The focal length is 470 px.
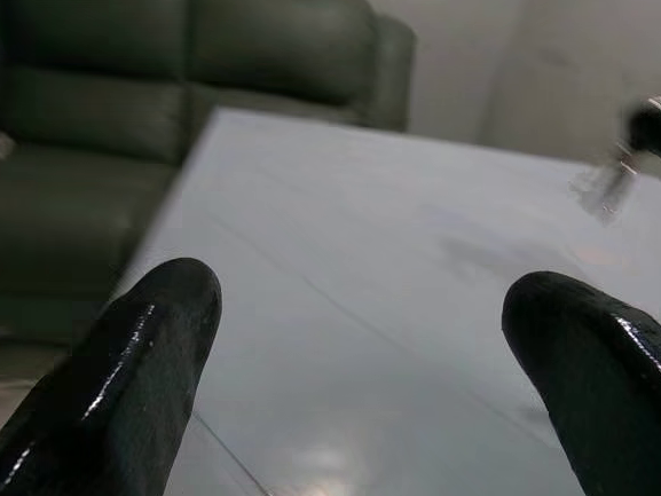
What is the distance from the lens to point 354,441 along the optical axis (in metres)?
0.196

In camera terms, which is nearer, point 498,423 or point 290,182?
point 498,423

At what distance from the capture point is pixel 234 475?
17.3 centimetres

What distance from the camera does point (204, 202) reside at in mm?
392

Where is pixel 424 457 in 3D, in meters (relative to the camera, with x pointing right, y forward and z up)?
(0.040, 0.194, -0.088)

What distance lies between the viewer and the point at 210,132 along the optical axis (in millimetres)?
628

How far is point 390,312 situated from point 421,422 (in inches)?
3.44

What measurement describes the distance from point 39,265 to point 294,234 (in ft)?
2.305

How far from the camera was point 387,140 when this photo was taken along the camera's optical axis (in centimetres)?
78.5

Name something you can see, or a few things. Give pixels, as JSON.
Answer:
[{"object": "keys", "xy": [606, 184]}]

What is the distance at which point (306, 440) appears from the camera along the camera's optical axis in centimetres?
19.2

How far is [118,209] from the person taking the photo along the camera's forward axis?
34.71 inches

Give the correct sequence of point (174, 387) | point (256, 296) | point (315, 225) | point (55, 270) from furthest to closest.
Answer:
point (55, 270), point (315, 225), point (256, 296), point (174, 387)

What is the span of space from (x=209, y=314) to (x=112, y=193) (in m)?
0.951

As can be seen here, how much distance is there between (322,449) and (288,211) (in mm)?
245

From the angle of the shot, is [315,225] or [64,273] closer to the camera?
[315,225]

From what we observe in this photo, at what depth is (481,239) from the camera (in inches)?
16.40

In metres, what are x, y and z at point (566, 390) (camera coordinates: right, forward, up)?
(0.041, 0.081, -0.025)
